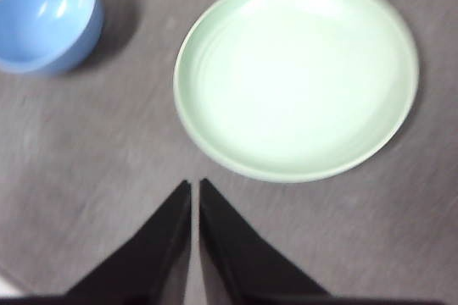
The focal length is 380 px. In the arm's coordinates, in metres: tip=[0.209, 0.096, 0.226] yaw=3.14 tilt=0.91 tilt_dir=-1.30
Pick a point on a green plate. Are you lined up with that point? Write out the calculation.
Green plate: at (297, 75)
Where the gripper would land if lowered straight down: (278, 260)
Error right in the picture ~ 0.033 m
Error up in the picture ~ 0.153 m
Picture right, in the arm's axes = (cos(yaw), sin(yaw)) = (cos(3.14), sin(3.14)) = (-1.000, 0.002)
Picture up, in the arm's axes = (-sin(yaw), cos(yaw)) = (-0.002, -1.000)
Move = error right * picture right + error up * picture up = 0.033 * (-1.000, 0.002) + 0.153 * (-0.002, -1.000) = (-0.033, -0.153) m
New position = tip + move = (0.209, 0.096) + (-0.033, -0.153) = (0.176, -0.057) m
Distance to move = sqrt((-0.033)**2 + (-0.153)**2) = 0.157 m
Lined up (within 0.02 m)? 0.157 >= 0.02, so no
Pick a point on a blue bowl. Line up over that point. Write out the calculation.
Blue bowl: at (43, 17)
Where the gripper would land if lowered straight down: (278, 260)
Error right in the picture ~ -0.245 m
Error up in the picture ~ 0.270 m
Picture right, in the arm's axes = (cos(yaw), sin(yaw)) = (cos(3.14), sin(3.14)) = (-1.000, 0.002)
Picture up, in the arm's axes = (-sin(yaw), cos(yaw)) = (-0.002, -1.000)
Move = error right * picture right + error up * picture up = -0.245 * (-1.000, 0.002) + 0.270 * (-0.002, -1.000) = (0.244, -0.270) m
New position = tip + move = (0.209, 0.096) + (0.244, -0.270) = (0.453, -0.174) m
Distance to move = sqrt(0.244**2 + (-0.270)**2) = 0.364 m
Lined up already (within 0.02 m)? 0.364 >= 0.02, so no
